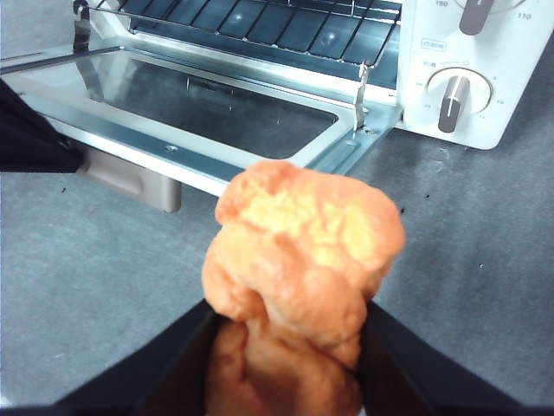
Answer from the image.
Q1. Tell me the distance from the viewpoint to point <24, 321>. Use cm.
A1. about 31.1 centimetres

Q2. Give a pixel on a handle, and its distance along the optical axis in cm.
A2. <131, 178>, 19.9 centimetres

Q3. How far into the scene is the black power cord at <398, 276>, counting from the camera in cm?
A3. not in the image

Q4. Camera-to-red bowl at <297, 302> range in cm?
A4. red bowl not visible

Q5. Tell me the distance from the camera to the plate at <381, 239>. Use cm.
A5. not visible

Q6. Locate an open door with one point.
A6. <200, 147>

